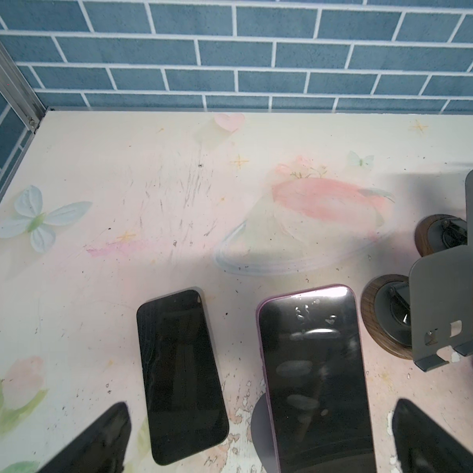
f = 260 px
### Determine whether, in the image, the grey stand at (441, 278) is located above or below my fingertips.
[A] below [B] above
[B]

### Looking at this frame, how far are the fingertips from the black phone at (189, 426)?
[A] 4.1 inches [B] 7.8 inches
[B]

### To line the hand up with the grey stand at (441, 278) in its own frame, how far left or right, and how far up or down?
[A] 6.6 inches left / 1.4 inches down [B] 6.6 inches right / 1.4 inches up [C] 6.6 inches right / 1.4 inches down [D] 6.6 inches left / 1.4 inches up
[C]

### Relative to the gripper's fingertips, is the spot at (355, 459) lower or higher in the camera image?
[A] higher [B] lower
[B]

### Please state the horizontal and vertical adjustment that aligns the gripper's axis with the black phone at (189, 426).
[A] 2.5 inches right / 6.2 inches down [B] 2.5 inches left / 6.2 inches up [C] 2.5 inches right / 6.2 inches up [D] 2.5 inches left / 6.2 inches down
[D]

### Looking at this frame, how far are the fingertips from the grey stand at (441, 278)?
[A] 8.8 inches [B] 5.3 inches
[A]

